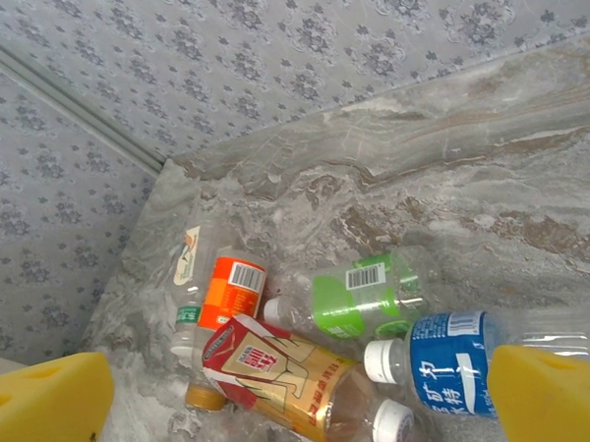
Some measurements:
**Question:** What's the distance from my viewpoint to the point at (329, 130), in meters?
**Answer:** around 0.518 m

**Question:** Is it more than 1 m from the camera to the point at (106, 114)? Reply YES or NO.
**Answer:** NO

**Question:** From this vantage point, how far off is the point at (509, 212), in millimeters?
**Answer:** around 318 mm

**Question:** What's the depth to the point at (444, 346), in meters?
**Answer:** around 0.234 m

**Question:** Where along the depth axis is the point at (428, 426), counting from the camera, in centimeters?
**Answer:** around 27.6 cm

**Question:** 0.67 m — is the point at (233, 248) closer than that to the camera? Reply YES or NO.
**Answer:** YES

